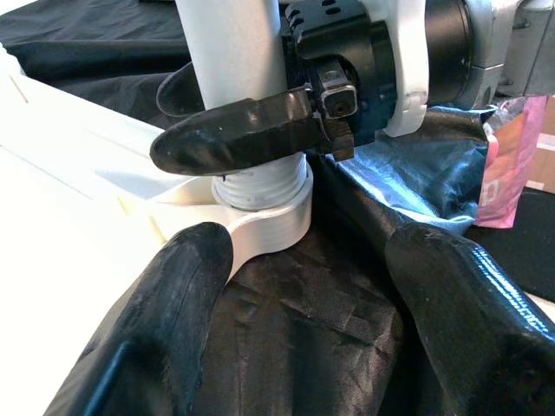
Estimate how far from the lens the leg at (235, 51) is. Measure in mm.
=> 120
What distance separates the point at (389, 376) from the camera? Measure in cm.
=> 14.3
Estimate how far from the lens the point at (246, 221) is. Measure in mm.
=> 154
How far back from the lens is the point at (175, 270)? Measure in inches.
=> 2.7
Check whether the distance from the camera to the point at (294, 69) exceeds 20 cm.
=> no
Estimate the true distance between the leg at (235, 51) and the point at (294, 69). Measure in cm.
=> 2.6
